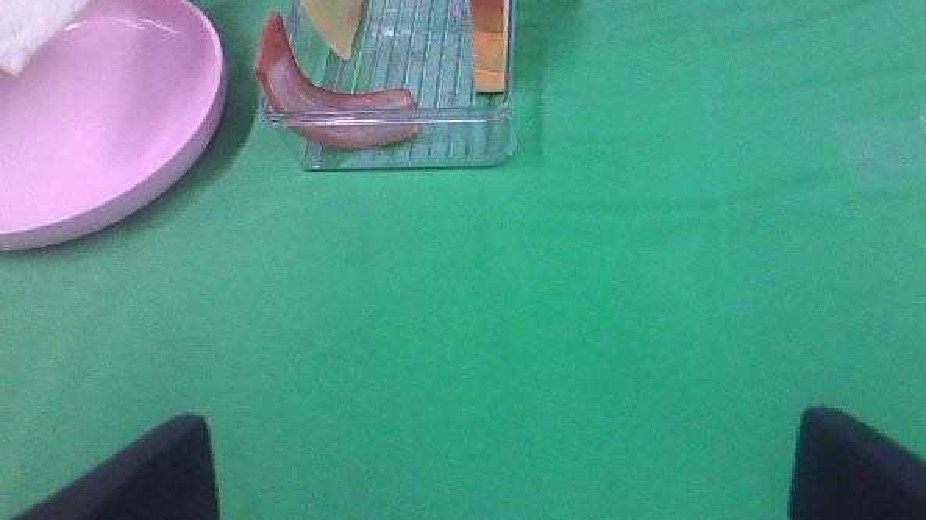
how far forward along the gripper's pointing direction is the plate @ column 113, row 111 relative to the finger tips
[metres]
Approximately 0.364 metres.
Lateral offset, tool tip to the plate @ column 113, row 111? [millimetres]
218 millimetres left.
